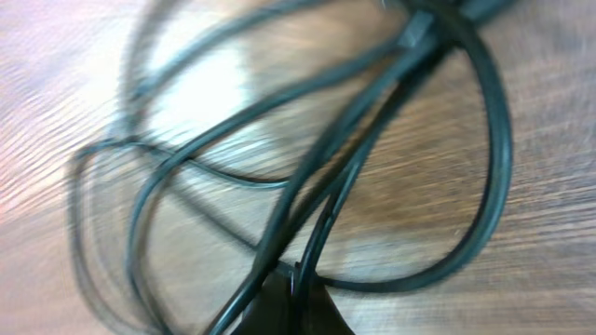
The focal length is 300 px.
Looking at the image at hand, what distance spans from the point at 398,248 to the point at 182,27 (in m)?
0.110

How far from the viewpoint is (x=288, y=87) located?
0.101 m

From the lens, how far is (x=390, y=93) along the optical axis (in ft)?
0.295

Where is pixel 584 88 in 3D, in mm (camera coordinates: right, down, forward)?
(71, -19, 74)

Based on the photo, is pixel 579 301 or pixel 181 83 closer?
pixel 579 301

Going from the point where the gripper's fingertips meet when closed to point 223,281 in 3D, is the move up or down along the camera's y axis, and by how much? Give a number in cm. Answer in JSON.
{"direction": "down", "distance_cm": 1.8}

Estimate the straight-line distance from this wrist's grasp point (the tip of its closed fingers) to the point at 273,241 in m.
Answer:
0.028

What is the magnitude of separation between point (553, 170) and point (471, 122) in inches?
0.96

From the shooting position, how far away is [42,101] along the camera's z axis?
150mm

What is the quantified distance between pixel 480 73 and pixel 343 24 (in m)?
0.041

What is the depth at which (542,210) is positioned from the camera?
84mm

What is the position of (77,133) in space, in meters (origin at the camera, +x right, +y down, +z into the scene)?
(-0.106, -0.016, 0.147)

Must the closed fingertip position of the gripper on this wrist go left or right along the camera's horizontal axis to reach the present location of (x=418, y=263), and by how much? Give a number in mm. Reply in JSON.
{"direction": "right", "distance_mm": 42}

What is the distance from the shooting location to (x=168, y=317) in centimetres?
16.3

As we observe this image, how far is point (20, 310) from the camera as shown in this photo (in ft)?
0.750

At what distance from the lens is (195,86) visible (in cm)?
11.4

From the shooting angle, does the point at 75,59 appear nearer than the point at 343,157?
No

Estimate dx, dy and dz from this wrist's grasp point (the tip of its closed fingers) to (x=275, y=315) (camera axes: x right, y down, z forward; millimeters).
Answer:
(-4, -4, -33)

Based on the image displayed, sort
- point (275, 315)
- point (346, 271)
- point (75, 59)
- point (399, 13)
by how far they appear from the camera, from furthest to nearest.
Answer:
1. point (75, 59)
2. point (346, 271)
3. point (399, 13)
4. point (275, 315)

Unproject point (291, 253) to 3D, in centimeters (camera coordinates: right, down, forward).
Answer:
(-0.1, 3.4, 11.9)

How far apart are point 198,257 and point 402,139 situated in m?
0.104

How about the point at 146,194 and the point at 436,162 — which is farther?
the point at 146,194

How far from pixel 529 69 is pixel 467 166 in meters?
0.029

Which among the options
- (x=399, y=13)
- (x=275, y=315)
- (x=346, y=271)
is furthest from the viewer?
(x=346, y=271)

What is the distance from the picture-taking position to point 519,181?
0.084 meters

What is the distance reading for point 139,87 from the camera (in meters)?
0.124
